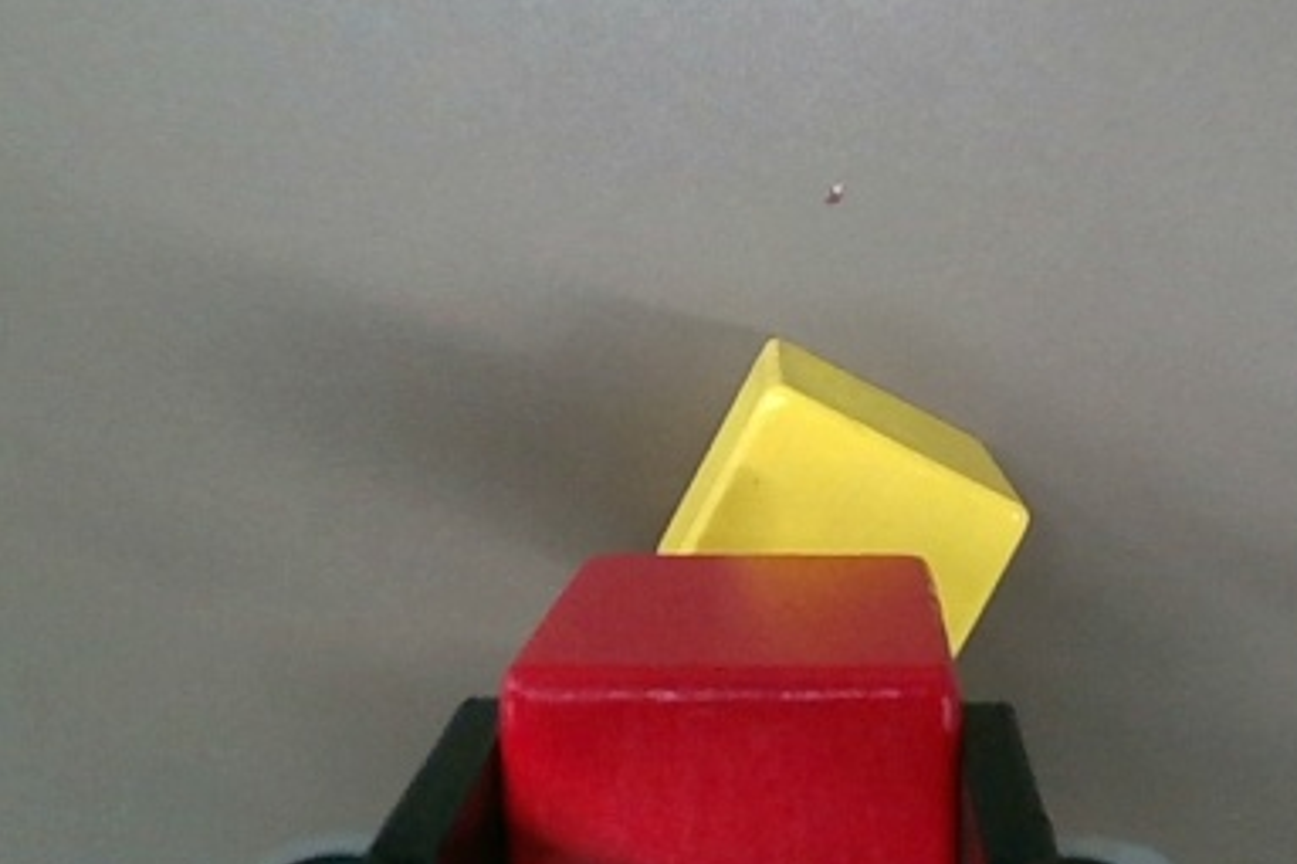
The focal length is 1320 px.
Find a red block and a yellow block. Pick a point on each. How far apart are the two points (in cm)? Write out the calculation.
Red block: at (726, 720), depth ≈ 13.6 cm
Yellow block: at (824, 465), depth ≈ 21.5 cm
Offset across the image ≈ 1.8 cm
Depth offset = 21.5 − 13.6 = 7.9 cm
Distance = √(offset across the image² + depth offset²) = √(1.8² + 7.9²) = 8.1 cm
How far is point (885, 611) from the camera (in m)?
0.157
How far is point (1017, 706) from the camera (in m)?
0.273
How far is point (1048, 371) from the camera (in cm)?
26.4
